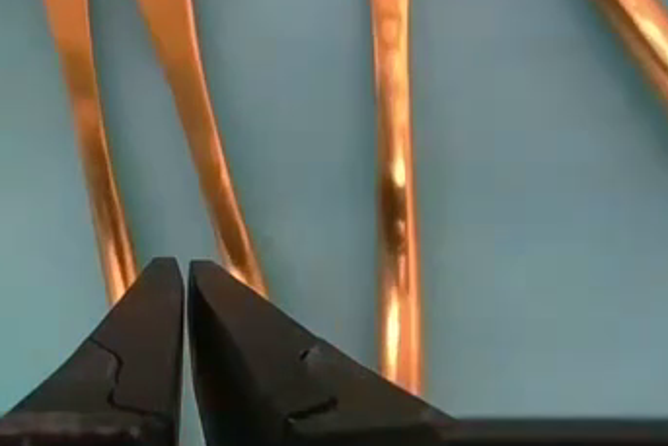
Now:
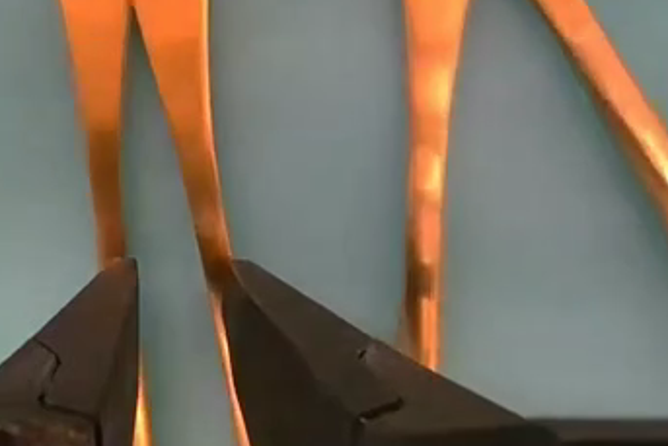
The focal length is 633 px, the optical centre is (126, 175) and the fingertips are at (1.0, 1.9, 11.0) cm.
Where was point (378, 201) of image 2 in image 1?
[350, 98]
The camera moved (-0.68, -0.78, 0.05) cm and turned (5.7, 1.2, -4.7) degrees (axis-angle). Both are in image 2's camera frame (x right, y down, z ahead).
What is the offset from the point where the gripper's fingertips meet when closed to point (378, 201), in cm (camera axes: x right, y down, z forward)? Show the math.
Same point in image 1: (350, 98)
Lens distortion: small
Without the rotation = (350, 98) rotated by (-5.7, -1.2, 4.7) degrees = (337, 179)
Parallax in x = 337 - 378 = -41 px
Pixels from centre = 337 - 126 = 211 px
Depth = (focal length * move right - pixels from centre * move ahead) / parallax = (633 * (-0.68) - 211 * 0.05) / (-41) = (-430.44 - 10.55) / (-41) = -440.99 / (-41) = 10.8 cm
Right of the camera = (x - centre x) * depth / focal length = (378 - 126) * 10.8 / 633 = 4.3 cm
Down from the camera = (y - centre y) * depth / focal length = (201 - 175) * 10.8 / 633 = 0.4 cm
From the fingertips = (right, down, depth) - fingertips = (4.3, 0.4, 10.8) - (1.0, 1.9, 11.0) = (3.3, -1.5, -0.2) cm
Between the fingers? maybe
